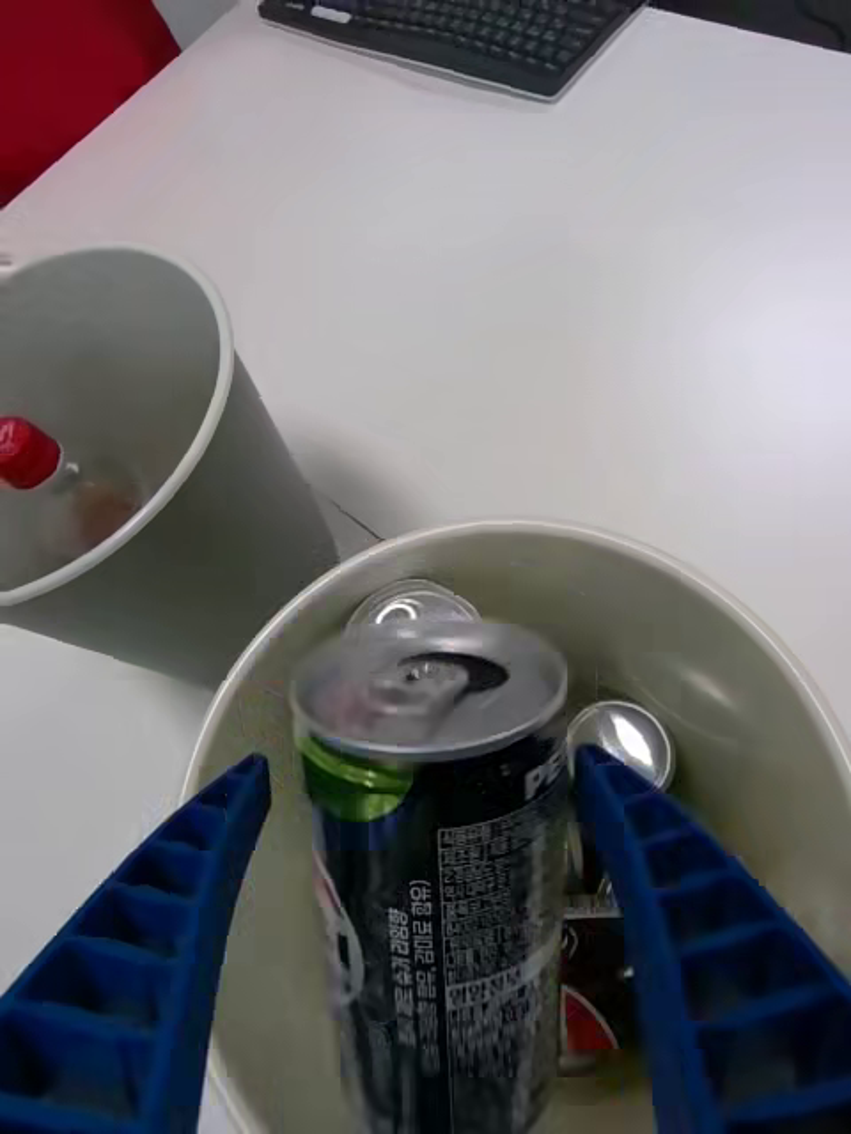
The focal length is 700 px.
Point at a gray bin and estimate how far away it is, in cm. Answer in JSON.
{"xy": [178, 534], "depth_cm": 30.8}
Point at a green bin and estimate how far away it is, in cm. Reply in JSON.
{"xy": [711, 603], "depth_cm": 22.6}
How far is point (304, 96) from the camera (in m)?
0.77
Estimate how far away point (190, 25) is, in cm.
100.9
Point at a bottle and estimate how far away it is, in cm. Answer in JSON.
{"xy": [27, 452], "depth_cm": 34.5}
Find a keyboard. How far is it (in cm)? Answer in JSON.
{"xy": [461, 27], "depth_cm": 72.9}
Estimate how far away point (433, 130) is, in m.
0.69
